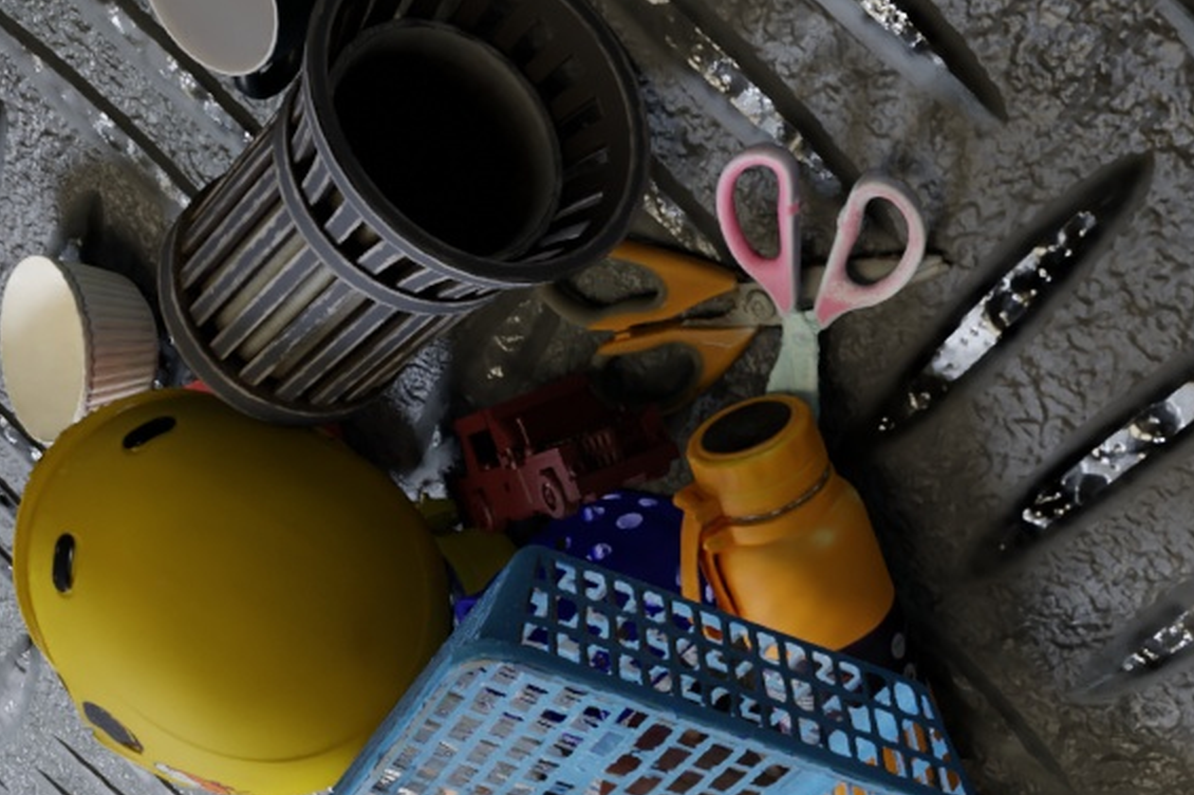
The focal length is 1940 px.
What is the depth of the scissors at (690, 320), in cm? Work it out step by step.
Edge pixels: (592, 371), (730, 270)
Real size across the line of sight ≈ 8.0 cm
Size in the image = √((730 − 592)² + (371 − 270)²) = 171 px
Depth = focal length × real size / size in the image = 1940 × 8.0 / 171 = 90.8 cm
